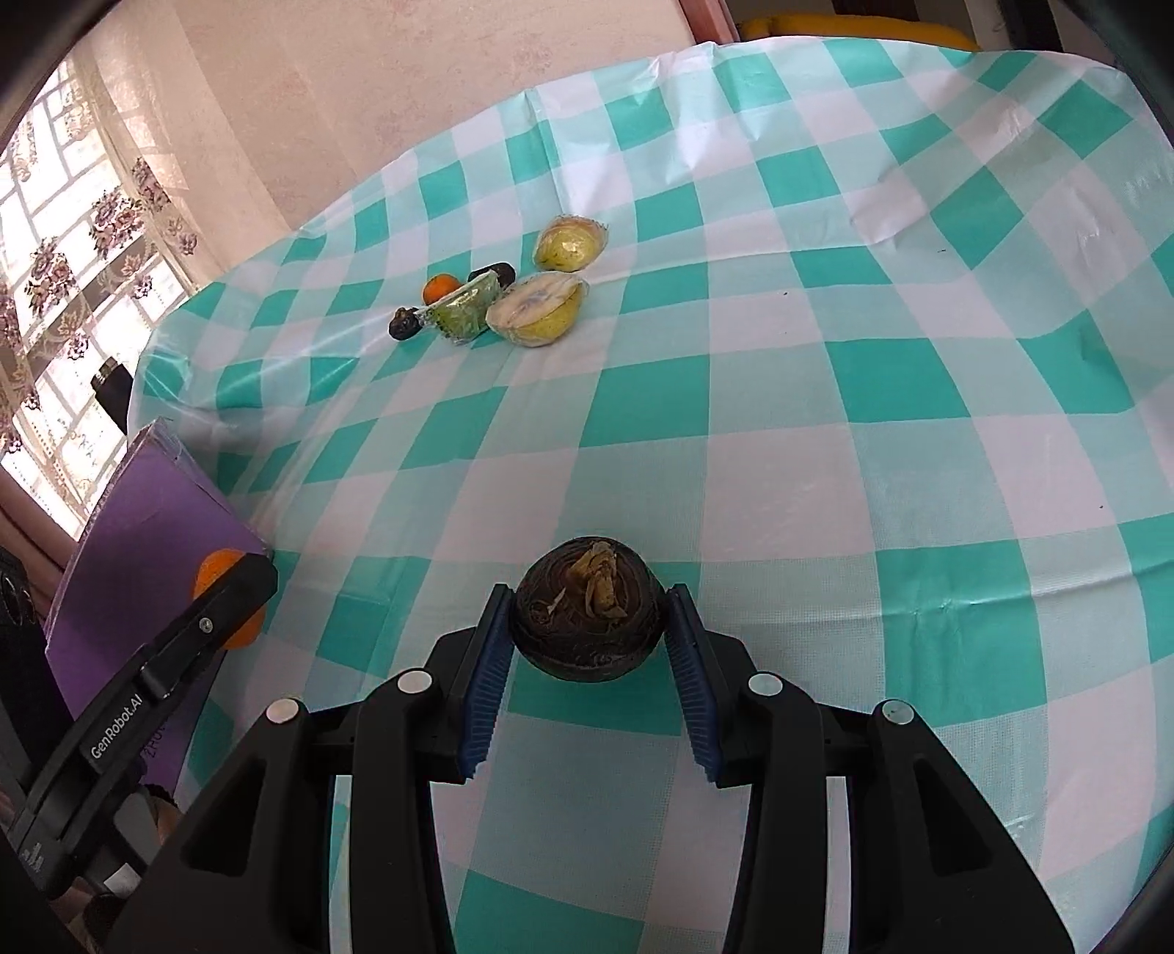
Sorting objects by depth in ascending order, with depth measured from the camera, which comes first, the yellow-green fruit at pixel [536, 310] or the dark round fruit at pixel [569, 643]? the dark round fruit
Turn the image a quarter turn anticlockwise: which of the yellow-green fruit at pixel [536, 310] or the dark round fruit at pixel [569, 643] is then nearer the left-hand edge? the yellow-green fruit
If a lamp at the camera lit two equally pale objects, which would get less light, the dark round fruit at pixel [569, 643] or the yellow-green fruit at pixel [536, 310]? the yellow-green fruit
